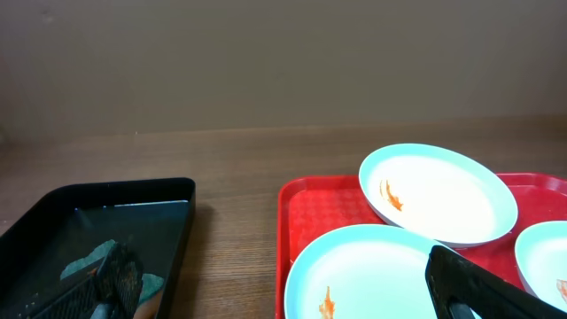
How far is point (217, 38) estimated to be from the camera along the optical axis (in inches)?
20.57

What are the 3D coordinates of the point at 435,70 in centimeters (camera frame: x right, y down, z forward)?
(30.9, -18.5, 58.5)

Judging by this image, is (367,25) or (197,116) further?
(197,116)

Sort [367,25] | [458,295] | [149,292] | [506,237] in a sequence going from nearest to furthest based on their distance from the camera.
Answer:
[458,295] < [149,292] < [506,237] < [367,25]

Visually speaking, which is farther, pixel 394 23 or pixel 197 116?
pixel 197 116

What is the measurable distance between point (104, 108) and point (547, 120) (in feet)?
3.073

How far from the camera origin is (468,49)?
0.568m

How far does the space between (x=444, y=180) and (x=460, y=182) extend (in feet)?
0.065

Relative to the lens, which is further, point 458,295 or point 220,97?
point 220,97

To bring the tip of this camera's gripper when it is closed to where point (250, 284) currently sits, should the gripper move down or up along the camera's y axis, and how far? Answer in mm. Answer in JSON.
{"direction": "down", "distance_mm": 88}

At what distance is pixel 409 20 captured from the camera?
53.2cm

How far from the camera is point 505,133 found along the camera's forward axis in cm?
56.8

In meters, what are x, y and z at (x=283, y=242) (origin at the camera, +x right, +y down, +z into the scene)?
(0.000, 0.090, 0.318)

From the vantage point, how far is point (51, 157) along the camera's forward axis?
20.52 inches

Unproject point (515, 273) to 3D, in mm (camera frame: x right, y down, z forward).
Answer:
(232, 113, 286)

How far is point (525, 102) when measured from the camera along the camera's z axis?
63.8 centimetres

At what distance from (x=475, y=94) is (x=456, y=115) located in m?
0.056

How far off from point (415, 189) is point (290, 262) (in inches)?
8.14

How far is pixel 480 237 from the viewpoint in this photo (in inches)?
12.36

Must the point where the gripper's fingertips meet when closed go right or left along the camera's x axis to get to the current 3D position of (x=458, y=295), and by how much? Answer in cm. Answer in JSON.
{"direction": "right", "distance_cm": 5.0}

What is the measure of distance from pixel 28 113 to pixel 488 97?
96.0cm

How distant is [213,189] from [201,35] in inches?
11.37

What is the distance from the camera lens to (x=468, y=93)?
61.7 cm

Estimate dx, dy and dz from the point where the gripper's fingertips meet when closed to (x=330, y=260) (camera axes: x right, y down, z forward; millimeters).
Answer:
(49, 69, 198)

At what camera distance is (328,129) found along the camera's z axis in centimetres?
59.5

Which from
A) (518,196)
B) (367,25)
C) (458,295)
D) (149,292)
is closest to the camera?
(458,295)

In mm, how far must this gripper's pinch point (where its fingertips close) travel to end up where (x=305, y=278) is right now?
193
